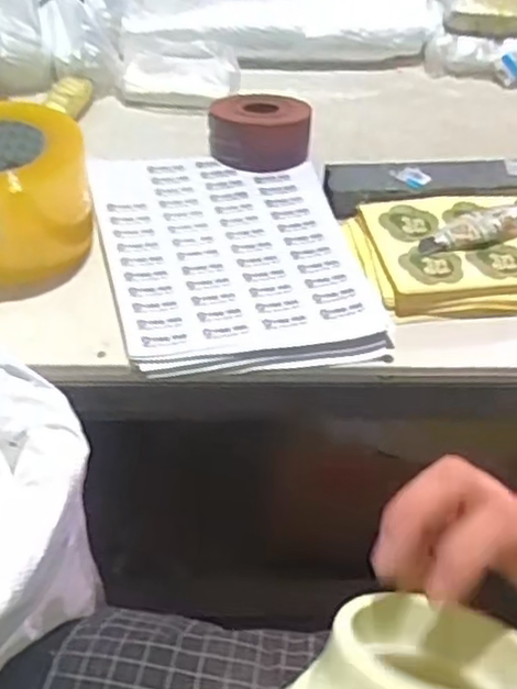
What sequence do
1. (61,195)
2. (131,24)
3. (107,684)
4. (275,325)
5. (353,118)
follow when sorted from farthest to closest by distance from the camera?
(131,24) > (353,118) > (61,195) > (275,325) > (107,684)

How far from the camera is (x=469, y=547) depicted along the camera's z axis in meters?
0.280

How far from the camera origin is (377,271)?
2.121ft

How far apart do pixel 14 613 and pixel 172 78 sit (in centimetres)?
64.6

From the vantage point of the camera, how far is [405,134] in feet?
2.839

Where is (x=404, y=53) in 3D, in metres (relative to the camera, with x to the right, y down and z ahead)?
(0.179, -0.358, 0.943)

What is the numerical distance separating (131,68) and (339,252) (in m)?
0.399

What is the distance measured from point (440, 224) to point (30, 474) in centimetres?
41.9

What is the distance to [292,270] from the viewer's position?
63.9cm

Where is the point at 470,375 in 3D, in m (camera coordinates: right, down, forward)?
(0.167, 0.025, 0.601)

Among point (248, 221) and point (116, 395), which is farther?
point (248, 221)

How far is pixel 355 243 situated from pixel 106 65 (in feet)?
1.282

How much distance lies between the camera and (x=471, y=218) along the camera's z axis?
66.7 cm

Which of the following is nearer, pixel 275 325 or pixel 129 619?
pixel 129 619

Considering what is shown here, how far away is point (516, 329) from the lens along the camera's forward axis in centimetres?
63.6

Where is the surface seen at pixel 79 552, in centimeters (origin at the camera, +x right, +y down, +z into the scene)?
(-11.9, 13.8, 49.4)

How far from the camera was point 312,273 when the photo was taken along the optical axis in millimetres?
638

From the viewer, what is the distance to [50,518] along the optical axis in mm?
414

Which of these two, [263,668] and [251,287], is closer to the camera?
[263,668]

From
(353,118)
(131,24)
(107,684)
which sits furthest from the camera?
(131,24)

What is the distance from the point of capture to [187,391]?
1.950 ft

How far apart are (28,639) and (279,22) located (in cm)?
76.6

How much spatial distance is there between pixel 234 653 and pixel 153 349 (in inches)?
9.29
